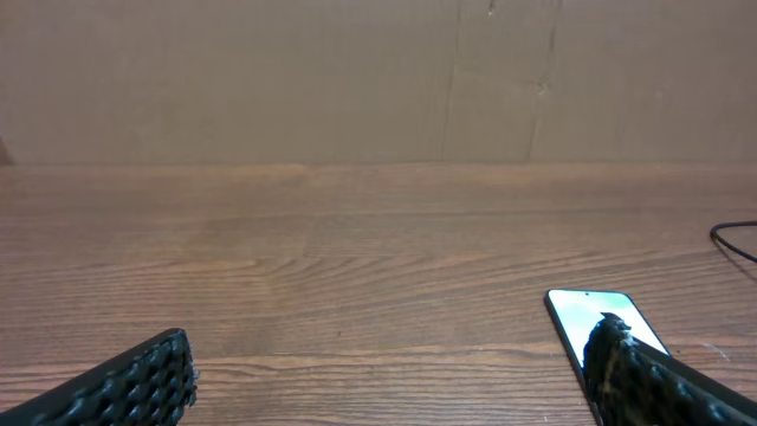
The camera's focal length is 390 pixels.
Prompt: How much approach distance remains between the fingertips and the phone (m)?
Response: 0.192

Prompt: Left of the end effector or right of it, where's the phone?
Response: right

